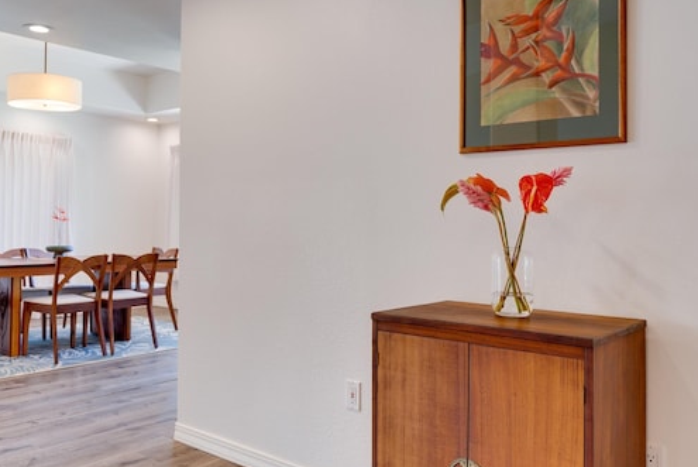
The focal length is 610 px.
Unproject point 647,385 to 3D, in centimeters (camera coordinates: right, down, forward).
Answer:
(88, 45, 183)

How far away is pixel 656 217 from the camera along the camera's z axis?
1.82m

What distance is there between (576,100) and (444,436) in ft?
3.65

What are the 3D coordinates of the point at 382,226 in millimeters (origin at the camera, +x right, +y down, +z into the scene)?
(134, -29, 2420)

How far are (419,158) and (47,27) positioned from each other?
3175 millimetres

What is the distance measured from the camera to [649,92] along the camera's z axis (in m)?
1.83

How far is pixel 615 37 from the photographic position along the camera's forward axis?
187cm

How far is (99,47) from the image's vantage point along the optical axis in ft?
14.8

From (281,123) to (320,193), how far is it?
1.36ft

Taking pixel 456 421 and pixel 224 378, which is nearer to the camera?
pixel 456 421

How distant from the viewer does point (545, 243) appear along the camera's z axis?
6.64 feet

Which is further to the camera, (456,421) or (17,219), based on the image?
(17,219)

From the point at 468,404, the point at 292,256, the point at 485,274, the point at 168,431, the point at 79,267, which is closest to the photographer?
the point at 468,404

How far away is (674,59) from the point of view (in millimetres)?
1785

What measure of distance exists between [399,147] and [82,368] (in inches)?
140

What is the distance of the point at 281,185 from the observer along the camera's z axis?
277 cm

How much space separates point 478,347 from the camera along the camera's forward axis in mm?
1703

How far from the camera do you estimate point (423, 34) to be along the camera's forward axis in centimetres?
231

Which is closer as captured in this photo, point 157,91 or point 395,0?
point 395,0

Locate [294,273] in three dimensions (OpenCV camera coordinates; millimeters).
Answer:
(-246, 176, 2714)

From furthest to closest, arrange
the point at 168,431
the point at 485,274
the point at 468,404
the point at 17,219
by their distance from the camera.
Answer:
the point at 17,219
the point at 168,431
the point at 485,274
the point at 468,404

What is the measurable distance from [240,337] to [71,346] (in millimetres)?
3270

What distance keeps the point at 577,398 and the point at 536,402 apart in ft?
0.36
